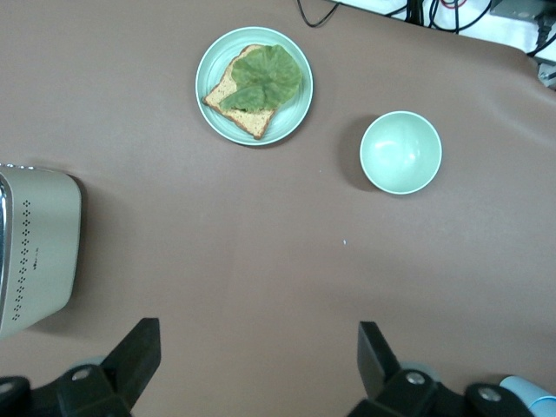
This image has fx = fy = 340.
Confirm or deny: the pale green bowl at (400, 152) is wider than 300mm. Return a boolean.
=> False
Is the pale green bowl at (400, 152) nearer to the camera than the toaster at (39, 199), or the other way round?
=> The toaster
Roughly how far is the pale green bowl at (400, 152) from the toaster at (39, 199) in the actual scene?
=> 0.577m
